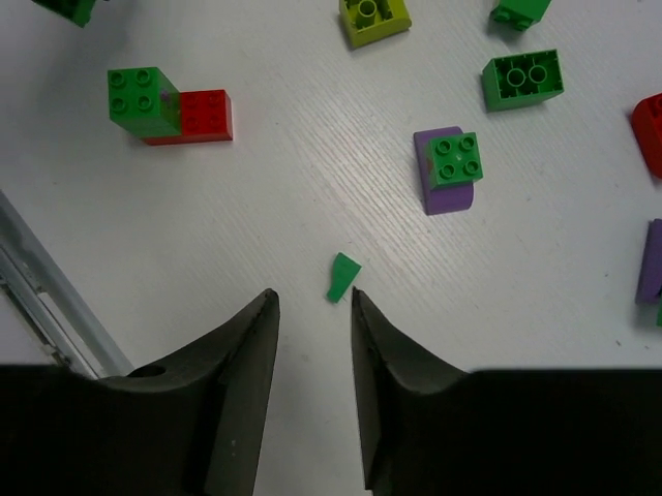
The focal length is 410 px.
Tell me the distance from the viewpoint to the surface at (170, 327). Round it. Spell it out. thirty centimetres
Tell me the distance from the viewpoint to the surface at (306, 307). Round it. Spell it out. thirty centimetres
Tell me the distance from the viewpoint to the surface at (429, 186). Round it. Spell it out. twenty-eight centimetres
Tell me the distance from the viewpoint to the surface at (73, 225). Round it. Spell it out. thirty centimetres
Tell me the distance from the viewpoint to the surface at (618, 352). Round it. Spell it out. thirty centimetres
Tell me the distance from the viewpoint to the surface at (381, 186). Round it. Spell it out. thirty centimetres
